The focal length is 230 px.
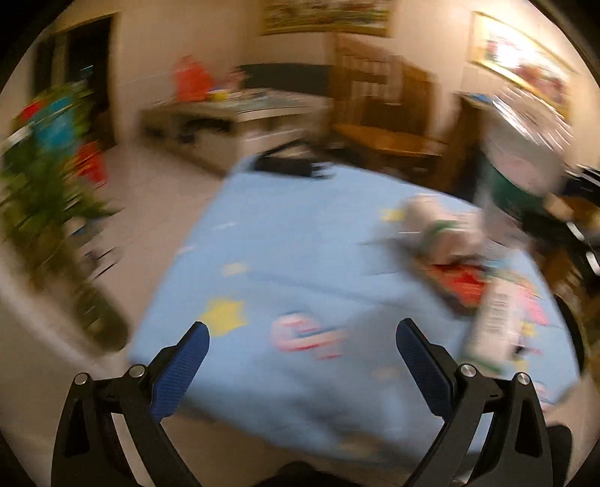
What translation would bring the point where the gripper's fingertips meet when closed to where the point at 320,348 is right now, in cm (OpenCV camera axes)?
(1.5, 4.0, 5.0)

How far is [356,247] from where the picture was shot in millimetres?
275

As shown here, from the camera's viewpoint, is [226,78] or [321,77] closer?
[226,78]

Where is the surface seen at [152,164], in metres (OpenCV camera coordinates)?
(-1.224, -0.768, 1.477)

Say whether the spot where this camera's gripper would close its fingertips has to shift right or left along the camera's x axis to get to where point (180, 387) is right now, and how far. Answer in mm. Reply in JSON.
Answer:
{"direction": "left", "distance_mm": 50}

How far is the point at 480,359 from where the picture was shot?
0.143m

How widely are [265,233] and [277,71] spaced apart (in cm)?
301.2

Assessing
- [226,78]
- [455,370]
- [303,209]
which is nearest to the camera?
[455,370]

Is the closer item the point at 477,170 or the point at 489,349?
the point at 489,349

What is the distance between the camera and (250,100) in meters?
1.231

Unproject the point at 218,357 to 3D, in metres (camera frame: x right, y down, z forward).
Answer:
(-0.067, 0.080, 0.165)

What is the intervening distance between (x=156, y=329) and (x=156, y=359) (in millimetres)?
125

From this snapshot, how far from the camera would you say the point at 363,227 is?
305 millimetres

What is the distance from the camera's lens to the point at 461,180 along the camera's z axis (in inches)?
48.23

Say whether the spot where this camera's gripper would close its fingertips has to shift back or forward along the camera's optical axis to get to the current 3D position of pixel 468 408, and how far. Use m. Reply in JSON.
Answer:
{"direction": "back", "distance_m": 0.087}

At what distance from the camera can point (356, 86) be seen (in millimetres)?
891

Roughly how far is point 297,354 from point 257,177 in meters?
0.309

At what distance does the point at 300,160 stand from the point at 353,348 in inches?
12.99

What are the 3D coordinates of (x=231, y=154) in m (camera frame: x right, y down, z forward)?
(-0.402, -0.597, 1.187)

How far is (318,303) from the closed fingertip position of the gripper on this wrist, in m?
0.084

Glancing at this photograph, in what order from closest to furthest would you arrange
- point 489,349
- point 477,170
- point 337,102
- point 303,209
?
1. point 489,349
2. point 303,209
3. point 337,102
4. point 477,170

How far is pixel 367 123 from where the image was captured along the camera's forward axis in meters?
1.066

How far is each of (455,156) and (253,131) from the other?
41.56 inches

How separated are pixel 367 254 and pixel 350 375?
0.149 meters

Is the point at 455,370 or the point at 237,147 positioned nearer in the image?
the point at 455,370

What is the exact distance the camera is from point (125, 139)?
1970 millimetres

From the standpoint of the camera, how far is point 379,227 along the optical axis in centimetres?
31.1
